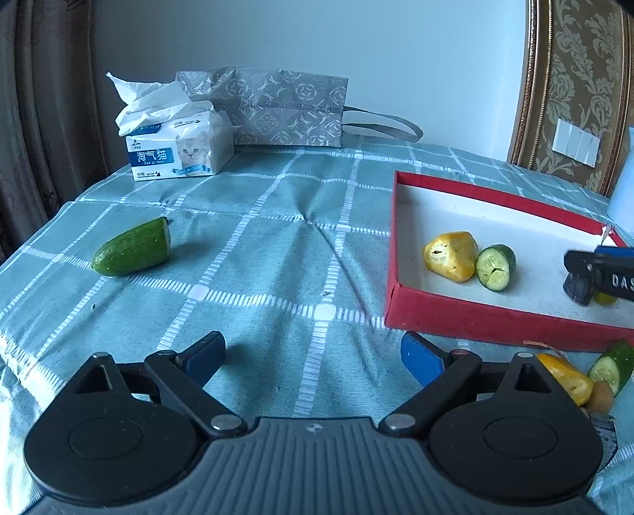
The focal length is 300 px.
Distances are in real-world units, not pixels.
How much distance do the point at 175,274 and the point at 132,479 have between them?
0.618 ft

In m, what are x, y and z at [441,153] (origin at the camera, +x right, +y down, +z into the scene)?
(0.242, -0.211, 0.500)

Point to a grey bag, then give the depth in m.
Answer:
[277,107], 0.420 m

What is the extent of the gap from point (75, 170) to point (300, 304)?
2.918 feet

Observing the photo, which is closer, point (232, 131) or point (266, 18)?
point (232, 131)

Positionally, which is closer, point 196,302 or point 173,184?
point 196,302

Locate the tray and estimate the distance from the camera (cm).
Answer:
[476, 323], 15.2 cm

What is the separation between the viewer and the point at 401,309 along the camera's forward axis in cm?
16.1

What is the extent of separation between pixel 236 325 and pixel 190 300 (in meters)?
0.042

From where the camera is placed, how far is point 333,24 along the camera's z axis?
1.735 feet

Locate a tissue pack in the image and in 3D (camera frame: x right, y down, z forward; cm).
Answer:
(176, 149), at (-17.4, -14.5, 32.7)

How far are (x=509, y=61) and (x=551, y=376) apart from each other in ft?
2.529

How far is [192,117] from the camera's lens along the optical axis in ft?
1.061

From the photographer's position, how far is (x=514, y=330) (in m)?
0.147

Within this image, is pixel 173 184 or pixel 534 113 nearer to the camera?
pixel 173 184

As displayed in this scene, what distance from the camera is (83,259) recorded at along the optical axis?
215 millimetres

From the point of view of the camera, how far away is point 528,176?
1.555 feet

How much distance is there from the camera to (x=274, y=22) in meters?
0.542

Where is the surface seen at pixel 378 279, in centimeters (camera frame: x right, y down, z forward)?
(4.6, 1.1, 21.0)

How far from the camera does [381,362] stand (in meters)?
0.154
